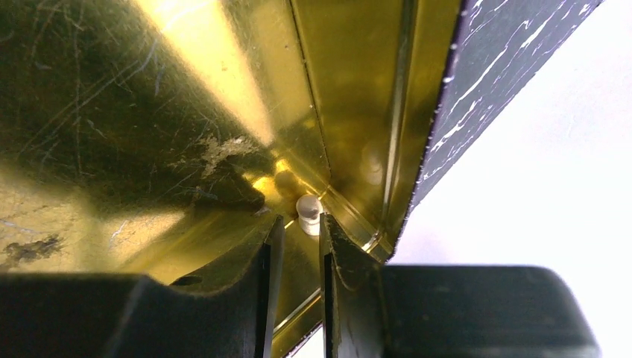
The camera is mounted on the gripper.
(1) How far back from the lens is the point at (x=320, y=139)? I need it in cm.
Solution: Somewhere near 13.4 centimeters.
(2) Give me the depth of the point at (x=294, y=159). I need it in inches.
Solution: It's about 5.2 inches away.
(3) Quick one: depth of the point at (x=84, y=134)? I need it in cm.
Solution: Roughly 6.9 centimeters from the viewpoint.
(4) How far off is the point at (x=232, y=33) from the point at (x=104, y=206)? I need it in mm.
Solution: Straight line: 57 millimeters.
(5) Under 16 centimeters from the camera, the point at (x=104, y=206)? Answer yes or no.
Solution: Yes
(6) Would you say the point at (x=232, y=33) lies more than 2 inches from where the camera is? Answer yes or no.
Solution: Yes
